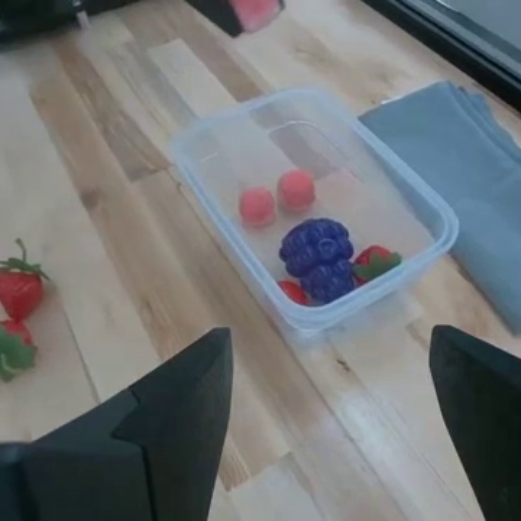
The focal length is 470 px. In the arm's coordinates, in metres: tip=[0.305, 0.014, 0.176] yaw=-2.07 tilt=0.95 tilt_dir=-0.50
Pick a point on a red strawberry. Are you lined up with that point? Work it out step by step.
Red strawberry: pixel (378, 259)
Going straight down, the gripper lands at: (305, 483)
Gap right in the picture ≈ 0.051 m
Gap up in the picture ≈ 0.136 m
Picture right, in the arm's axes = (cos(yaw), sin(yaw)) = (cos(-2.07), sin(-2.07)) = (-0.479, -0.878)
Picture up, in the arm's axes = (-sin(yaw), cos(yaw)) = (0.878, -0.479)
Move = gap right × picture right + gap up × picture up = 0.051 × (-0.479, -0.878) + 0.136 × (0.878, -0.479) = (0.095, -0.110) m
New position = tip + move = (0.305, 0.014) + (0.095, -0.110) = (0.400, -0.096) m
Length of the move = √(0.095² + (-0.110)²) = 0.145 m
Lined up (within 0.02 m)? 0.145 ≥ 0.02, so no
